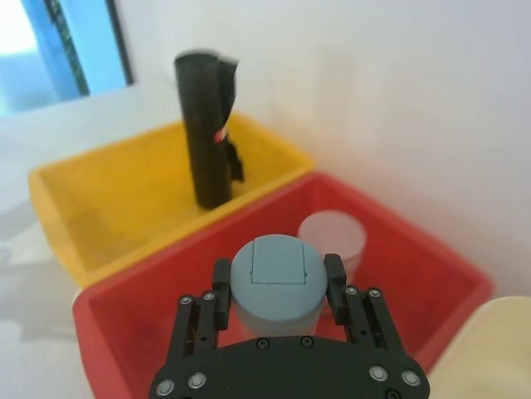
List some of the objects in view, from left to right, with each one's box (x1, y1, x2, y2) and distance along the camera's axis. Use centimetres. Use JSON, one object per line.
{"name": "yellow bin", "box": [29, 114, 313, 287], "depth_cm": 36.8}
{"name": "red bin", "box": [74, 174, 492, 399], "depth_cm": 23.8}
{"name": "black cylindrical bottle", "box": [174, 52, 237, 209], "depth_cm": 27.3}
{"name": "clear plastic cup", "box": [298, 210, 367, 283], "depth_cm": 24.0}

